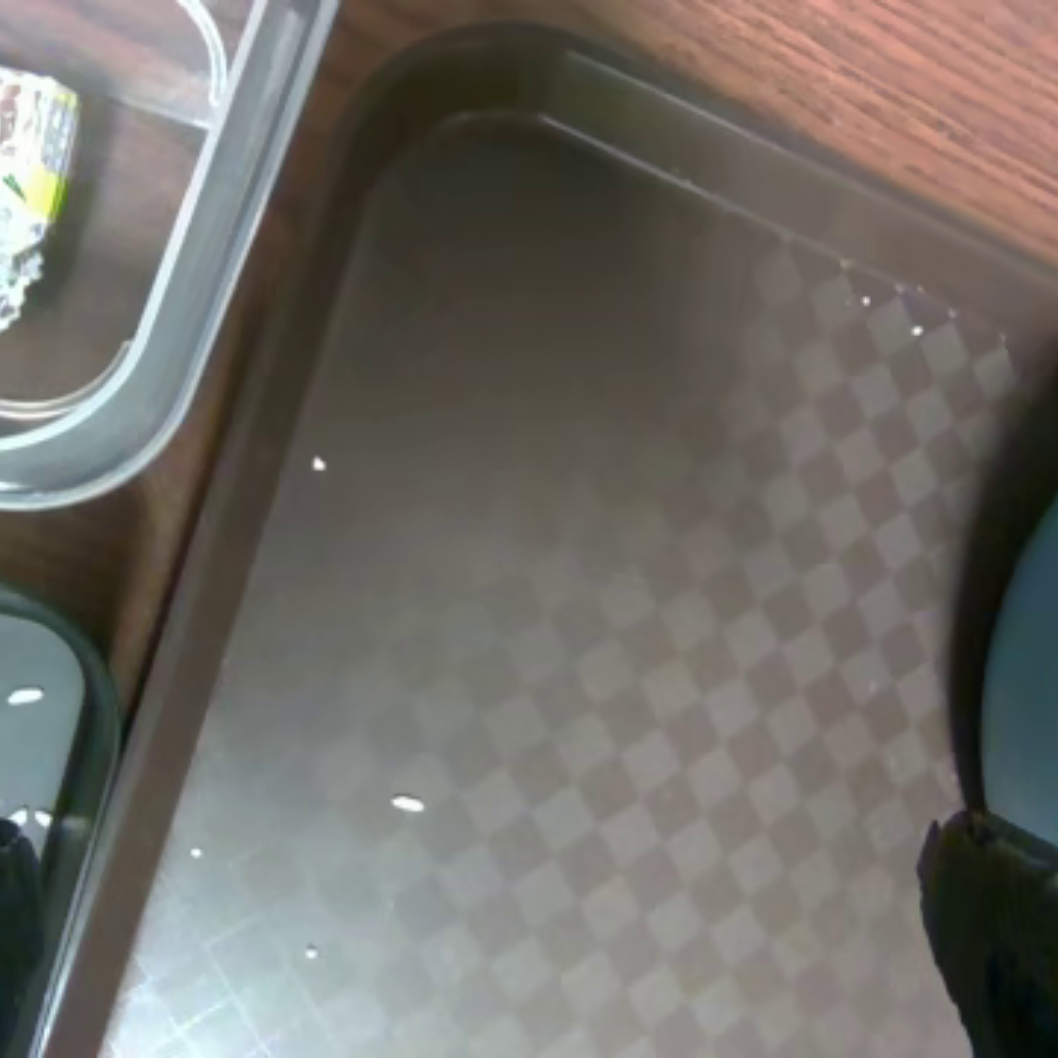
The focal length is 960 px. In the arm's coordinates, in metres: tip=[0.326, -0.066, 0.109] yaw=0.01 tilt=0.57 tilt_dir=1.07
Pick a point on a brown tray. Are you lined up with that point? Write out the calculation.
Brown tray: pixel (589, 598)
Spot straight below the gripper: (310, 705)
Error right in the image ~ 0.064 m
Error up in the image ~ 0.022 m
Image right, in the arm's axes = (cos(yaw), sin(yaw)) = (cos(0.01), sin(0.01)) = (1.000, 0.010)
Image up, in the arm's axes = (-sin(yaw), cos(yaw)) = (-0.010, 1.000)
Move = error right * image right + error up * image up = 0.064 * (1.000, 0.010) + 0.022 * (-0.010, 1.000) = (0.064, 0.023) m
New position = tip + move = (0.326, -0.066) + (0.064, 0.023) = (0.390, -0.043) m
Length of the move = sqrt(0.064**2 + 0.023**2) = 0.068 m
Lined up (within 0.02 m)? 0.068 >= 0.02, so no
